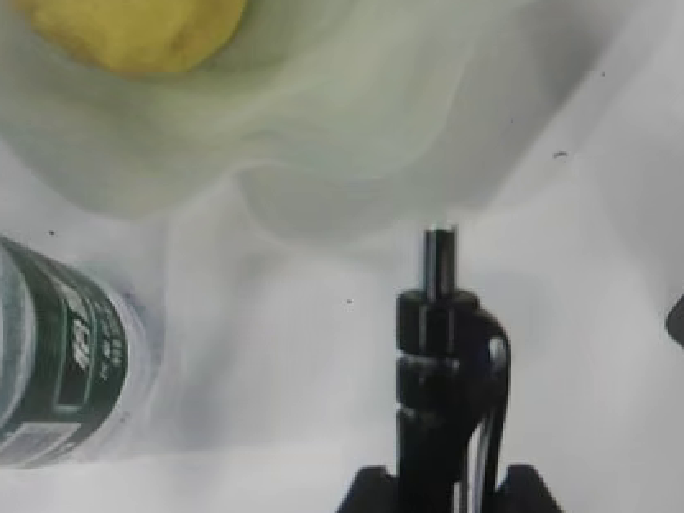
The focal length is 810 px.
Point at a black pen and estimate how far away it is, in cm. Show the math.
Pixel: (443, 403)
Opposite edges: (397, 485), (497, 488)
Apparent span = sqrt((497 - 397)^2 + (488 - 485)^2) = 100 px
Actual span: about 1.3 cm
Distance from the camera = focal length * actual span / apparent span = 810 * 1.3 / 100 = 10.5 cm
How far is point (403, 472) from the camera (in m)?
0.110
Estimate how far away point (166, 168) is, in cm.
26.9
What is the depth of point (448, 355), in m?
0.105
